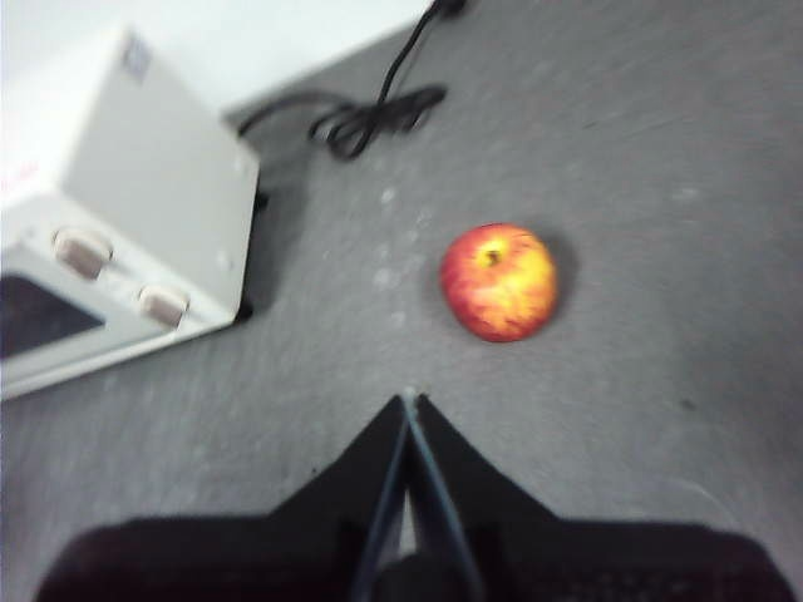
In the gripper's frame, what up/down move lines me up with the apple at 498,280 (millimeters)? 44 millimeters down
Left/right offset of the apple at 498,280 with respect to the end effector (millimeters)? 55 millimeters right
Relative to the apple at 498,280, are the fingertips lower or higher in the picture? lower
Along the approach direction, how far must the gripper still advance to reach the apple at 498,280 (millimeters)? 217 millimeters
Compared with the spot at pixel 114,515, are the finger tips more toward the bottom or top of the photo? top
